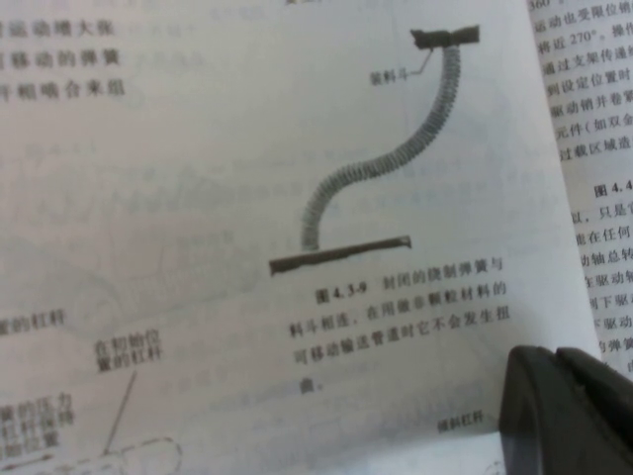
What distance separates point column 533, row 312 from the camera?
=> Roughly 0.130 metres
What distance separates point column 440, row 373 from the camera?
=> Roughly 0.122 metres
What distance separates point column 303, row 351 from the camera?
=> Roughly 0.113 metres
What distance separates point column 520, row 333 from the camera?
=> Roughly 0.130 metres
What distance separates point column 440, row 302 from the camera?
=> Roughly 0.126 metres
